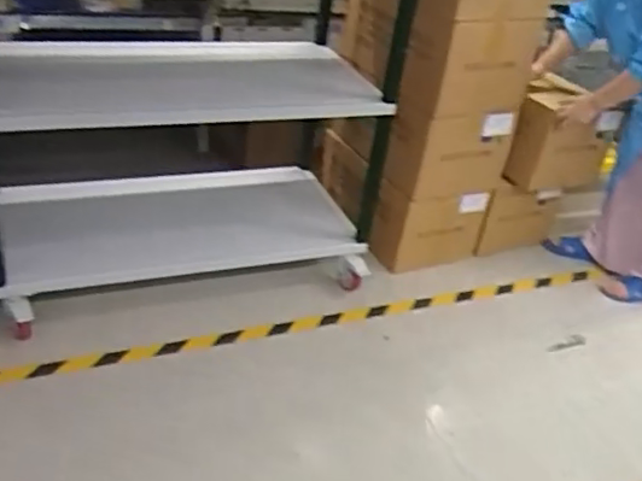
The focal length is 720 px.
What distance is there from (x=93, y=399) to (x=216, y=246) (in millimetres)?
543

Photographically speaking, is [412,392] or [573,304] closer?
[412,392]

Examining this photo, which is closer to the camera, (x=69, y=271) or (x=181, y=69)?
(x=69, y=271)

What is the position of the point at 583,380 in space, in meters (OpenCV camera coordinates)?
(0.685, 0.366, 1.869)

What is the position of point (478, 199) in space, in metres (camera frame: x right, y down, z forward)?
(0.475, -0.123, 2.165)

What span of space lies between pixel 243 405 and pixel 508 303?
2.918ft

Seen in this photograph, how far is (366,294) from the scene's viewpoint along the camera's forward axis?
2.138 m

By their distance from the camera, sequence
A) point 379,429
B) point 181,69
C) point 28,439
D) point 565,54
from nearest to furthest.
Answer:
point 28,439, point 379,429, point 181,69, point 565,54

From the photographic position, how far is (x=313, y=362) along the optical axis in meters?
1.812

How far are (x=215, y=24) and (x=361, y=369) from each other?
1.388m

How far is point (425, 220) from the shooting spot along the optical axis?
81.86 inches

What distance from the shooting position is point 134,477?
4.659 feet

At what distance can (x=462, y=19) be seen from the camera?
5.925 feet

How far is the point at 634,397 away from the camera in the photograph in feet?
6.080

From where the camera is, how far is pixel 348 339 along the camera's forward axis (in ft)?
6.221

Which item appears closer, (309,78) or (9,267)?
(9,267)

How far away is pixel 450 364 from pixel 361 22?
1.051m

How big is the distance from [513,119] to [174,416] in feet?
4.167

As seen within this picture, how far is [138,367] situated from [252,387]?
284 mm

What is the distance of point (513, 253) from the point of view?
91.74 inches

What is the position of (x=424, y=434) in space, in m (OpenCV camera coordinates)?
(0.239, 0.451, 1.655)

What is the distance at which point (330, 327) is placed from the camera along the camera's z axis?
1.926 metres

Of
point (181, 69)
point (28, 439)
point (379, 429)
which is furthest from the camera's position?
point (181, 69)
